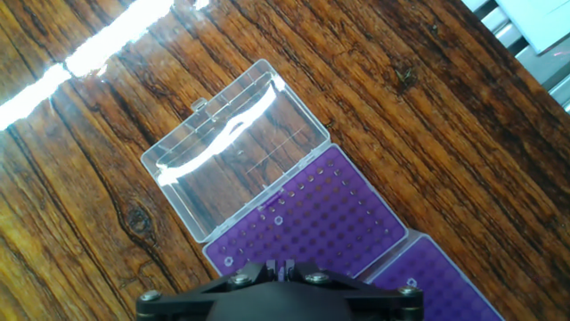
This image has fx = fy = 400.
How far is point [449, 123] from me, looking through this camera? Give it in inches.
Approx. 12.7 inches.
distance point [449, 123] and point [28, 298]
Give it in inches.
Approx. 14.7 inches.
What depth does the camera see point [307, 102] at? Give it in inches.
Approx. 13.1 inches.
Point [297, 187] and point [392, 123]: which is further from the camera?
Point [392, 123].
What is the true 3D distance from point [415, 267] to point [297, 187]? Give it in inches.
Approx. 3.8 inches.
